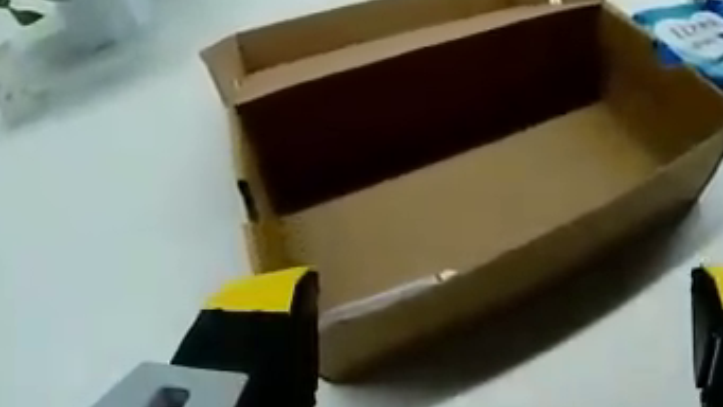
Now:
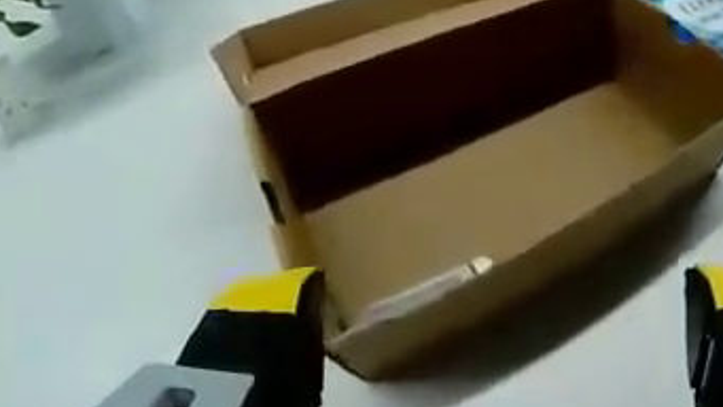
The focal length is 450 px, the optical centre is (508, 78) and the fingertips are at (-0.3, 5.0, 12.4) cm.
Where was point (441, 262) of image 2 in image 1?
[413, 270]
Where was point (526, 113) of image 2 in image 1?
[510, 129]
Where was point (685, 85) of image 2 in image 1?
[667, 108]
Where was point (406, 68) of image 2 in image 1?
[393, 79]
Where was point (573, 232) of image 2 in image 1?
[540, 247]
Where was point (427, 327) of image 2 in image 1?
[388, 332]
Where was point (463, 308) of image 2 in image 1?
[423, 316]
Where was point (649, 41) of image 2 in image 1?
[634, 63]
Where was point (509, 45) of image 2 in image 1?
[496, 61]
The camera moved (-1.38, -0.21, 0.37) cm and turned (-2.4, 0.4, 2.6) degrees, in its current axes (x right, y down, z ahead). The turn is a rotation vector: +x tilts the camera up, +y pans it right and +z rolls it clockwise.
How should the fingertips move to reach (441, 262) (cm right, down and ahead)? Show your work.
In image 1: (413, 270)
Lens distortion: too large to triangulate
Depth by eye ≈ 25.8 cm
Right of the camera ≈ -4.2 cm
Down from the camera ≈ 11.4 cm
From the fingertips = (right, down, depth) - fingertips = (-4.2, 11.4, 25.8) - (-0.3, 5.0, 12.4) = (-3.9, 6.4, 13.4) cm
Is that point where the fingertips would close? no
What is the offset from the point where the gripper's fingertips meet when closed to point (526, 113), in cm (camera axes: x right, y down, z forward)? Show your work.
In image 1: (510, 129)
Lens distortion: small
With the camera's turn undone = (510, 129) rotated by (2.4, -0.4, -2.6) degrees = (509, 110)
Parallax in x = 509 - 526 = -17 px
Pixels from centre = 509 - 508 = 1 px
Depth = (focal length × move right - pixels from centre × move ahead) / parallax = (450 × (-1.38) - 1 × 0.37) / (-17) = (-621 - 0.37) / (-17) = -621.37 / (-17) = 36.6 cm
Right of the camera = (x - centre x) × depth / focal length = (526 - 508) × 36.6 / 450 = 1.5 cm
Down from the camera = (y - centre y) × depth / focal length = (113 - 78) × 36.6 / 450 = 2.8 cm
From the fingertips = (right, down, depth) - fingertips = (1.5, 2.8, 36.6) - (-0.3, 5.0, 12.4) = (1.8, -2.2, 24.2) cm
Is that point where the fingertips would close? no
